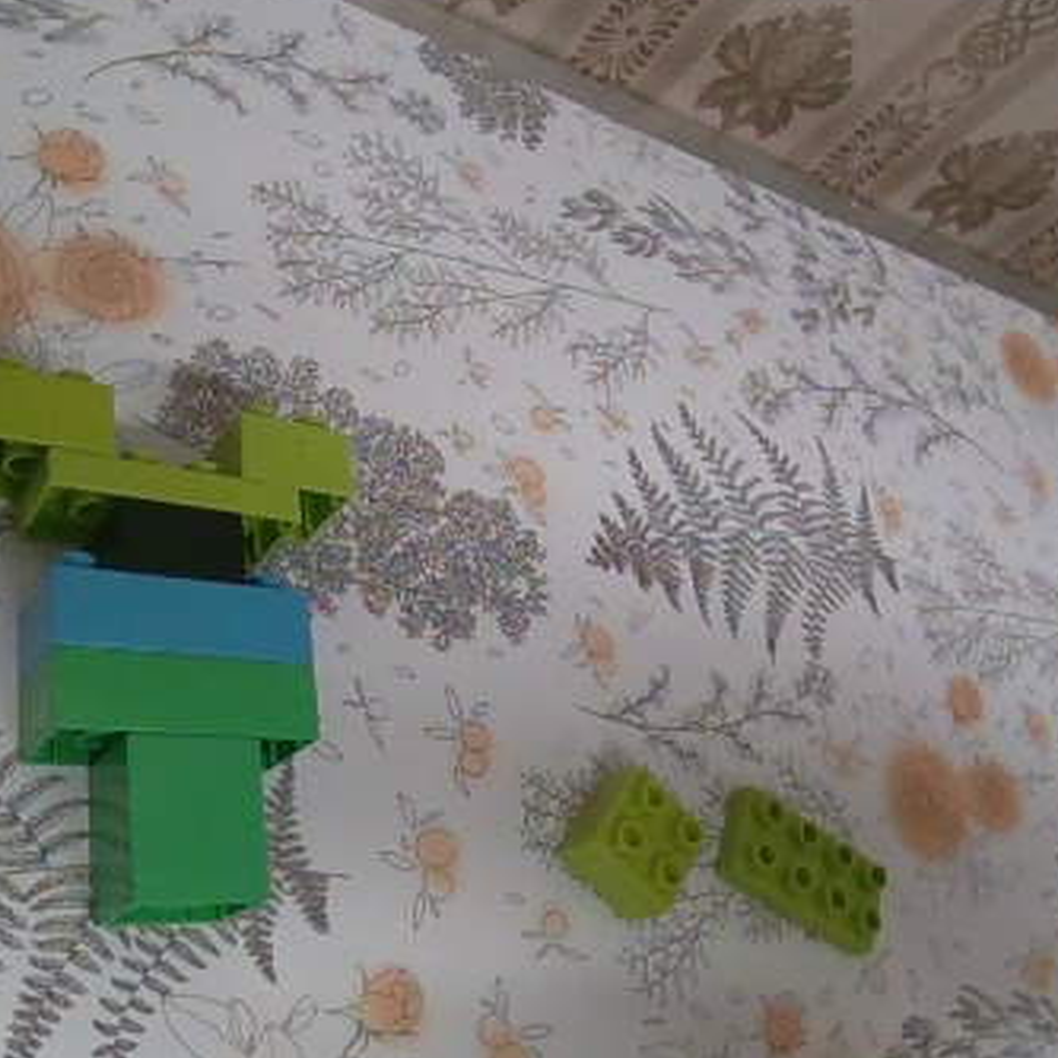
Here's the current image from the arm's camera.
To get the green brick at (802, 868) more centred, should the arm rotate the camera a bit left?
no
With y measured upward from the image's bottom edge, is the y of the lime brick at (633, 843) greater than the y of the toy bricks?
no
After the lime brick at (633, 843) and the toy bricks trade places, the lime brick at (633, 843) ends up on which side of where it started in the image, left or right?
left
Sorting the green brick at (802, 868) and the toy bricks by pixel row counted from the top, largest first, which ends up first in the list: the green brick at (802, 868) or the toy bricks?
the green brick
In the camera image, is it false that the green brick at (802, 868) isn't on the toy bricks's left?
no
